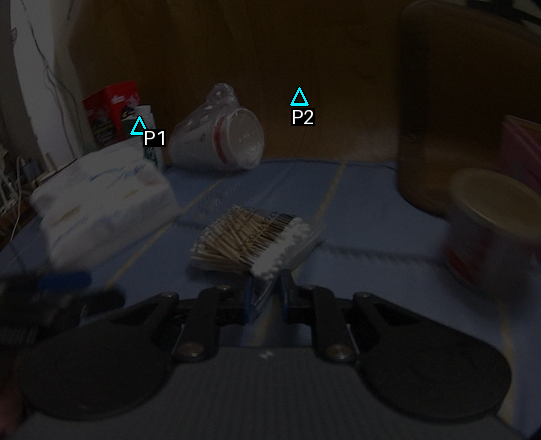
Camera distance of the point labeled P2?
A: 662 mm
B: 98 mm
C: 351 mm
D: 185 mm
C
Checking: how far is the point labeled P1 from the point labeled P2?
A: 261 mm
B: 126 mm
A
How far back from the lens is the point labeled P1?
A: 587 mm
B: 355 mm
B
